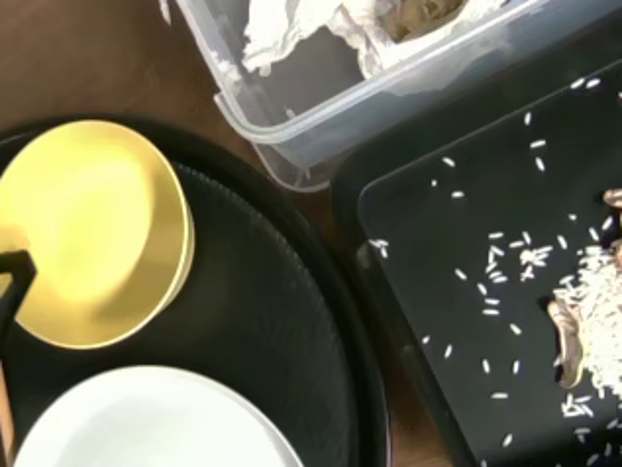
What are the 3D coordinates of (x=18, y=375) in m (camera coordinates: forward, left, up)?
(0.363, 0.179, -0.088)

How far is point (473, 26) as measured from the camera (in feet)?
0.832

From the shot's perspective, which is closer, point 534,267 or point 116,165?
point 534,267

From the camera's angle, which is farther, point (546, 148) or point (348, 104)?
point (546, 148)

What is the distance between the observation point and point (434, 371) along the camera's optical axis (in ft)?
1.088

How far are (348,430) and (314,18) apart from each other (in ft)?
0.708

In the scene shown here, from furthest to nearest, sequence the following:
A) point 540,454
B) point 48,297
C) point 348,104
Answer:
point 48,297, point 540,454, point 348,104

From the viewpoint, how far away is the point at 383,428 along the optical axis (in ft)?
1.067

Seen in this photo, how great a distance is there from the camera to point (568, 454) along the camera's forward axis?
31.9cm

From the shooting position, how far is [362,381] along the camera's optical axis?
0.331 metres

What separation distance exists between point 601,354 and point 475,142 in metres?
0.115

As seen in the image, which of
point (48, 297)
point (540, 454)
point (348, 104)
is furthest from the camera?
point (48, 297)

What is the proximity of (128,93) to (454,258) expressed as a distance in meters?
0.210

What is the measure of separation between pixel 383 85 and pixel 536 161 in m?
0.110

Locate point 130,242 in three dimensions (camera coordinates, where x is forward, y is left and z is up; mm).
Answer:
(362, 105, -5)

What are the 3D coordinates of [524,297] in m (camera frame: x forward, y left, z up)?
(0.330, -0.100, -0.031)

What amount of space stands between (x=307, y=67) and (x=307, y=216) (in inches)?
3.17

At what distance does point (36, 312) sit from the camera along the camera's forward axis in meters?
0.337

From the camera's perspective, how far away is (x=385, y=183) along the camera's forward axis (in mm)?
347

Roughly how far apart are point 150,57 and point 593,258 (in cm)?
26.1

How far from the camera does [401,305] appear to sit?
1.108 ft

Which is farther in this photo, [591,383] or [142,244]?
[142,244]

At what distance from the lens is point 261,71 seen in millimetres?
356
